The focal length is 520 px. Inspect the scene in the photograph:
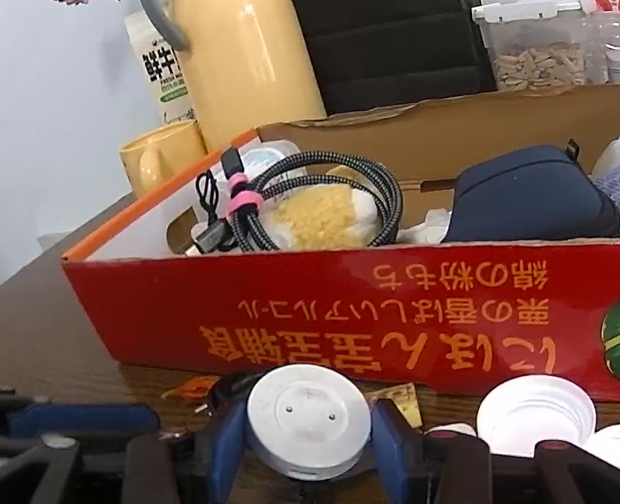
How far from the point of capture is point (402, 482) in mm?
88

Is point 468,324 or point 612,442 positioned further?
point 468,324

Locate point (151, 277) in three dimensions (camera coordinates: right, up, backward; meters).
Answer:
(-0.073, -0.011, -0.229)

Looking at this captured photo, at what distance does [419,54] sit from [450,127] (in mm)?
216

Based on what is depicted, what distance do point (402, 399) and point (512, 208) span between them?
86 mm

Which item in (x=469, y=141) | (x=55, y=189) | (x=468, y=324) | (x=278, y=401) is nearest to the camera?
(x=278, y=401)

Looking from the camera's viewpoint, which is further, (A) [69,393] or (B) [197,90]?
(B) [197,90]

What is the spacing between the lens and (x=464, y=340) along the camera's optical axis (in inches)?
6.99

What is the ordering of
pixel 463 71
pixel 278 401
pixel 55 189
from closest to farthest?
1. pixel 278 401
2. pixel 463 71
3. pixel 55 189

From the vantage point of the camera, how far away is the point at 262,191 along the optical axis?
289 mm

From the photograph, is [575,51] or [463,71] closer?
[575,51]

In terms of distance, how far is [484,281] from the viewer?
161mm

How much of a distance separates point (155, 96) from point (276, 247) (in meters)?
0.475

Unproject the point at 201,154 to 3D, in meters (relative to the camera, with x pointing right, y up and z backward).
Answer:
(-0.123, 0.112, -0.574)

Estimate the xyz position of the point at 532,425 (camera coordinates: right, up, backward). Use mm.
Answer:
(75, -57, -154)

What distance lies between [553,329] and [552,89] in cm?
23.2

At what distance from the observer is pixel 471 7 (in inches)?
19.97

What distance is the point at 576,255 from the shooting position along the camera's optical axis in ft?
0.468

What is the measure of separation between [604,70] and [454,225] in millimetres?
400

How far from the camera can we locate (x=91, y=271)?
248 mm

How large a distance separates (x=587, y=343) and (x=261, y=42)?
0.440m

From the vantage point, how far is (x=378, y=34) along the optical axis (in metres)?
0.553

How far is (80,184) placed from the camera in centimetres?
111.8
